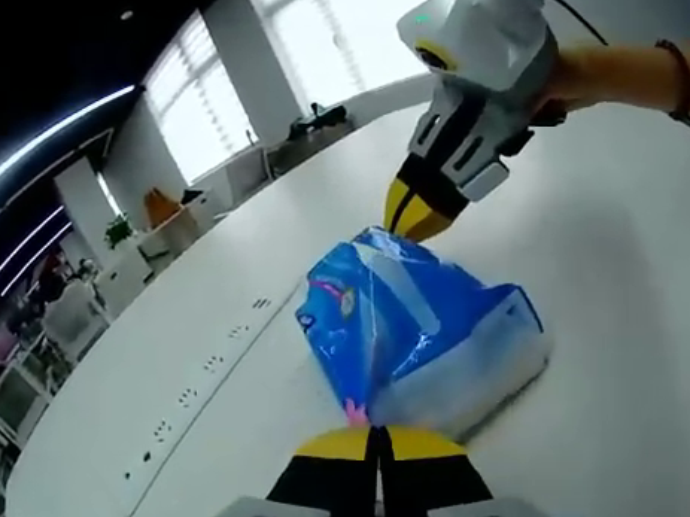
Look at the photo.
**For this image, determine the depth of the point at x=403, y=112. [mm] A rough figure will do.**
1410 mm.

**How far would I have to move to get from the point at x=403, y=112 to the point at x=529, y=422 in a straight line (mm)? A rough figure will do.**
1529 mm.

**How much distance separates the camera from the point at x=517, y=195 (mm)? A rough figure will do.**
295 mm.

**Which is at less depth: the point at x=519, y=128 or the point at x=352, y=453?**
The point at x=352, y=453.

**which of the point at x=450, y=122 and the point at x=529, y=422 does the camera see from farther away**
The point at x=450, y=122.

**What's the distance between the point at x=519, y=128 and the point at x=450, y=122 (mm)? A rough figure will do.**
50 mm.

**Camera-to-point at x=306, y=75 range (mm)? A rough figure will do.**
2489 mm.

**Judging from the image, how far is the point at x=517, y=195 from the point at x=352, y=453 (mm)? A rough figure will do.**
307 mm.

